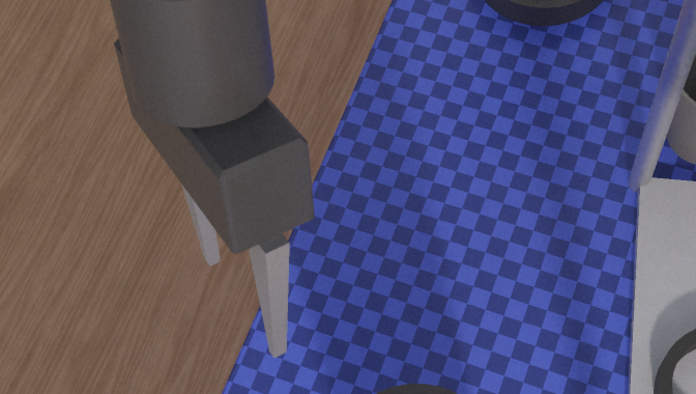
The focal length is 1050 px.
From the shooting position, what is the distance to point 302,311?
2.662 feet

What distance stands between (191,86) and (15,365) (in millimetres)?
1314

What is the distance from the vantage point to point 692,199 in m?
0.799

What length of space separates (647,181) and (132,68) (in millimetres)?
444

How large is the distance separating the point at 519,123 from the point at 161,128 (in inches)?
14.73

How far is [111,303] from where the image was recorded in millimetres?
1719

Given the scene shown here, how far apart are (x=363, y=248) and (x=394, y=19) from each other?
0.696ft

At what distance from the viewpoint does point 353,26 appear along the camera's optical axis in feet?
6.175

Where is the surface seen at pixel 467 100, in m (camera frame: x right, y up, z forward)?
(0.099, 0.080, 0.870)

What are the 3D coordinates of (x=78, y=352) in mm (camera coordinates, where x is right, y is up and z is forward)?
(-432, -248, 1691)

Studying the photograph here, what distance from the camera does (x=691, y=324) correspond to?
2.494ft

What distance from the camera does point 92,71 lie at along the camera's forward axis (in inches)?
75.05

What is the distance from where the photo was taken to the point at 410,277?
31.99 inches

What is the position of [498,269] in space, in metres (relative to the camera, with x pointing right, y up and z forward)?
(0.116, -0.055, 0.807)

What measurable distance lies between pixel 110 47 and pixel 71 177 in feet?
0.862

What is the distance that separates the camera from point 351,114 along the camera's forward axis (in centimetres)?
87.6

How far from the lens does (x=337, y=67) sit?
72.88 inches
